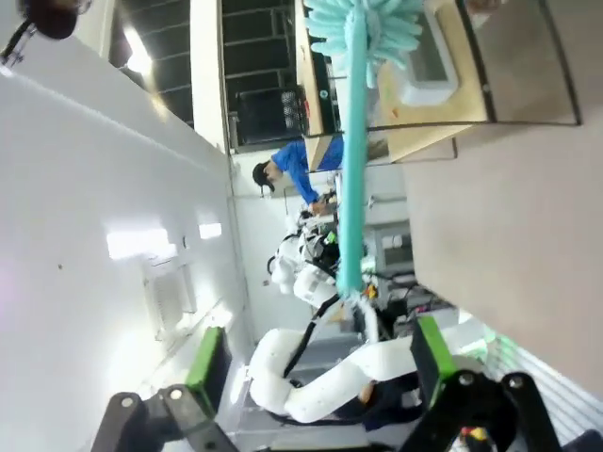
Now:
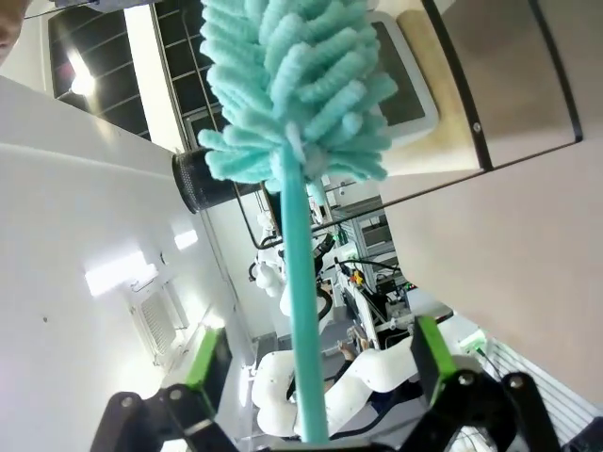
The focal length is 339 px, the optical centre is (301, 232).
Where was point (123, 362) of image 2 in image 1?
[126, 329]
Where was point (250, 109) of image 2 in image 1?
[328, 3]
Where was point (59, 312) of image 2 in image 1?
[76, 264]
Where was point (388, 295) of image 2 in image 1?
[398, 317]
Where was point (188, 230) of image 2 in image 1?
[214, 222]
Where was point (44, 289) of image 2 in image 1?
[66, 239]
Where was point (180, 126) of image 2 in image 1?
[225, 123]
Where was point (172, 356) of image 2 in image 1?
[175, 336]
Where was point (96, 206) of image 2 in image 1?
[132, 177]
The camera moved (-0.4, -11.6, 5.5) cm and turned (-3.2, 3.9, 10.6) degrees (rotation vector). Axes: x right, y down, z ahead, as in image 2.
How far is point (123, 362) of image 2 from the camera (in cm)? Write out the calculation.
Match in image 1: (126, 329)
Lens distortion: too large to triangulate
Estimated depth ≈ 215.2 cm
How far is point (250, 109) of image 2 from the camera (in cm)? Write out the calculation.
Match in image 1: (328, 3)
Lens distortion: too large to triangulate
Estimated depth ≈ 12.8 cm
